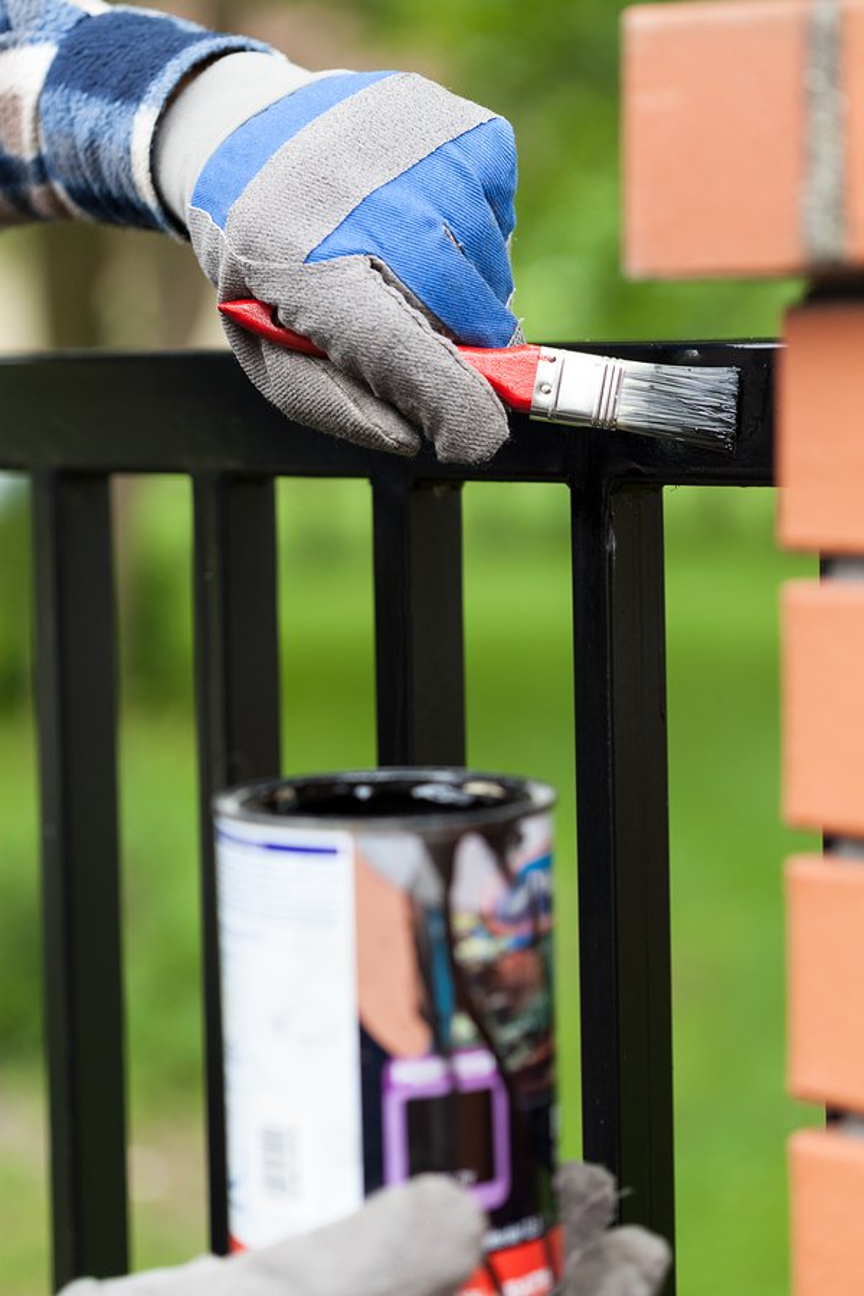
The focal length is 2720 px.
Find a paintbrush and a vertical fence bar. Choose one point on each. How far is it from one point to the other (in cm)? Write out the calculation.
Paintbrush: pixel (573, 385), depth ≈ 96.1 cm
Vertical fence bar: pixel (625, 844), depth ≈ 100.5 cm
Gap across the image ≈ 16.7 cm
Depth gap = 100.5 - 96.1 = 4.4 cm
Total distance = √(gap across the image² + depth gap²) = √(16.7² + 4.4²) = 17.3 cm
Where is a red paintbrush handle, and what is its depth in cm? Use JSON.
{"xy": [484, 360], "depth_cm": 96.3}
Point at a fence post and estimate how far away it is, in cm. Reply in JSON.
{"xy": [79, 870], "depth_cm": 120.1}
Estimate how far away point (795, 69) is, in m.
0.730
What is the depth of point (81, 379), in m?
1.171
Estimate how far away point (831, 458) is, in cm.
77.8
